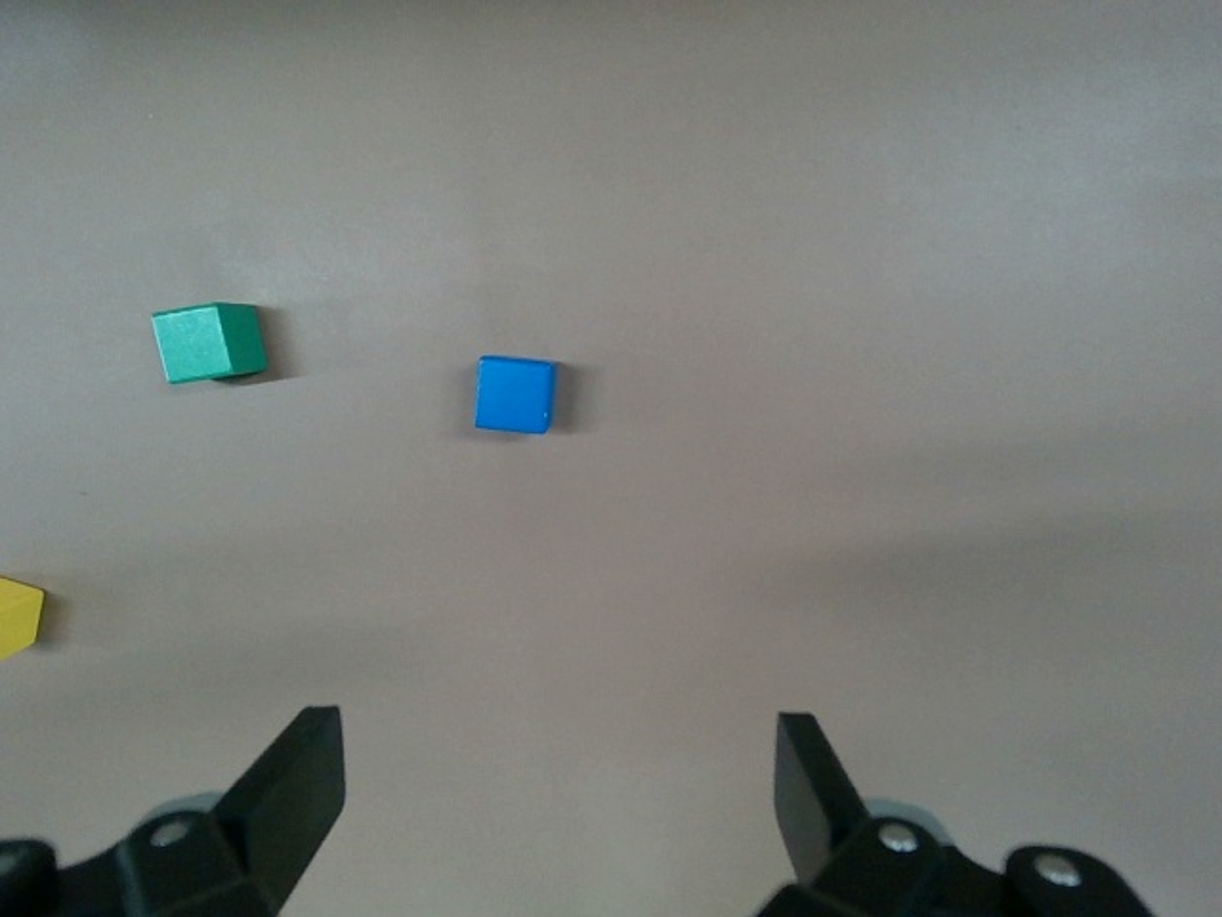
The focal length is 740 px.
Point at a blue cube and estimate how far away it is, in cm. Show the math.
Location: (514, 396)
Opposite edges: (476, 392), (556, 398)
Size in pixels = √((556 - 476)² + (398 - 392)²) = 80 px
True size ≈ 5.5 cm
Distance = focal length × true size / size in pixels = 740 × 5.5 / 80 = 50.9 cm
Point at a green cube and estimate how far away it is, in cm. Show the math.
Location: (209, 342)
Opposite edges: (204, 304), (215, 379)
Size in pixels = √((215 - 204)² + (379 - 304)²) = 76 px
True size ≈ 5.1 cm
Distance = focal length × true size / size in pixels = 740 × 5.1 / 76 = 49.7 cm
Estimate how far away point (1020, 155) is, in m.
0.51
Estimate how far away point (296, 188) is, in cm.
53.1
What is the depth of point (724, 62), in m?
0.51
